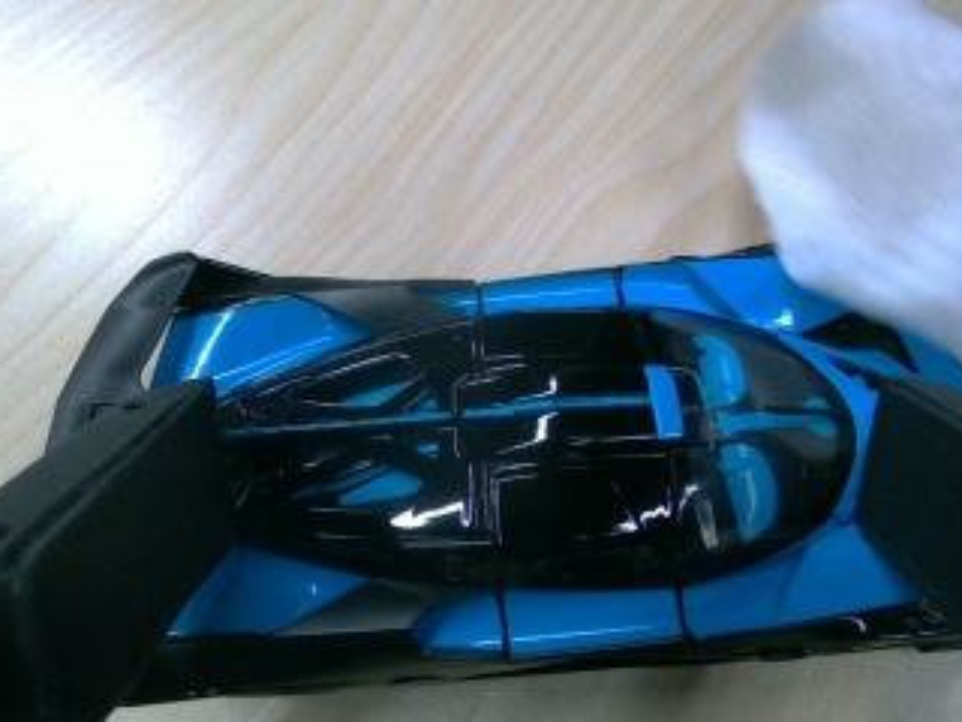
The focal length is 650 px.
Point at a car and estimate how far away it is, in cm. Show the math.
Location: (545, 458)
Opposite edges: (510, 281), (533, 672)
Size in the image = √((533 - 510)² + (672 - 281)²) = 392 px
Physical size ≈ 5.5 cm
Distance = focal length · physical size / size in the image = 650 · 5.5 / 392 = 9.1 cm
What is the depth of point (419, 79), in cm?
17.9
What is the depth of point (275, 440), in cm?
8.6
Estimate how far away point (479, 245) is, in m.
0.151
